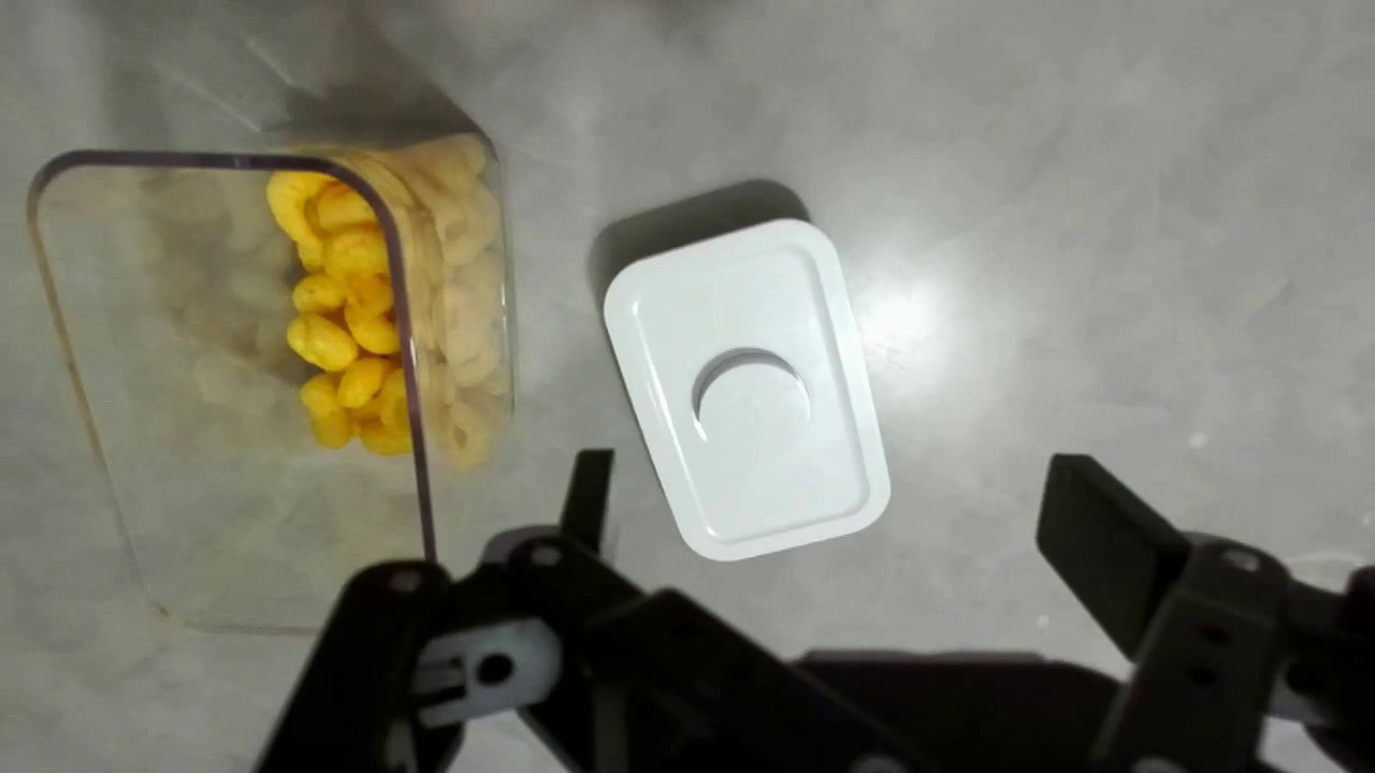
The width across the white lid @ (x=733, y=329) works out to 11 cm.
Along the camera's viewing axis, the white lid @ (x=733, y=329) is 38 cm out.
